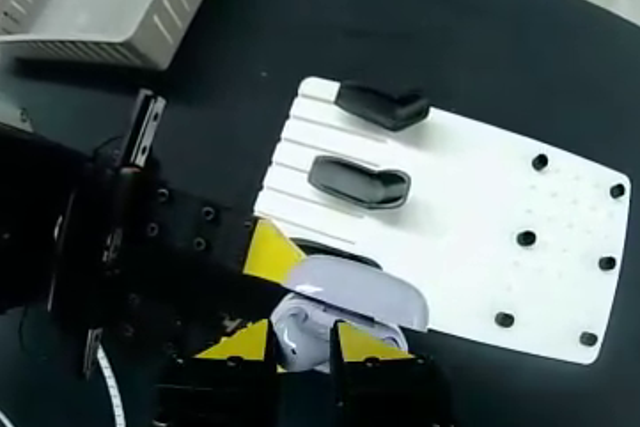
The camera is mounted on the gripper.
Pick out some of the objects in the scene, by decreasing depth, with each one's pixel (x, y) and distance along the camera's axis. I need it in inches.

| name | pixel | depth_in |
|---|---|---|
| black plastic part | [387, 110] | 10.0 |
| black plastic part | [355, 183] | 9.7 |
| white plastic board | [511, 241] | 9.5 |

